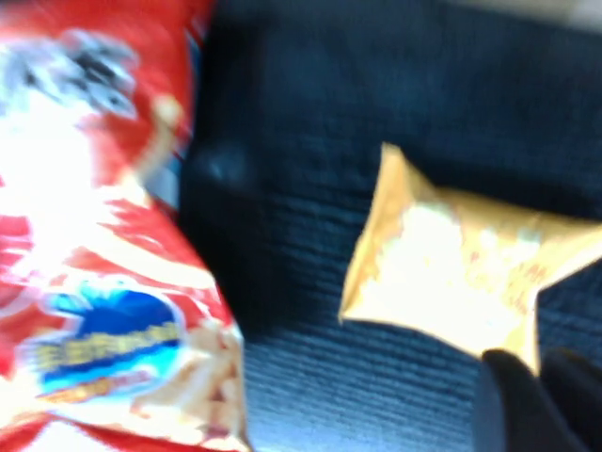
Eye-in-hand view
**Question:** What distance is the point at (483, 146) from the camera at?
**Answer:** 0.235 metres.

**Question:** Does the gap between the lens and the red bag at pixel (94, 235) exceed 0.1 metres? Write 1 for yes and 0 for no.
**Answer:** 1

**Question:** How far does the camera sit from the point at (528, 256)?
**Answer:** 0.199 metres.

**Question:** The point at (500, 429) and the point at (404, 237): which one is nearer to the camera?
**Answer:** The point at (500, 429).

**Question:** Guess how far the point at (283, 379) is from the lens.
**Answer:** 0.256 metres.

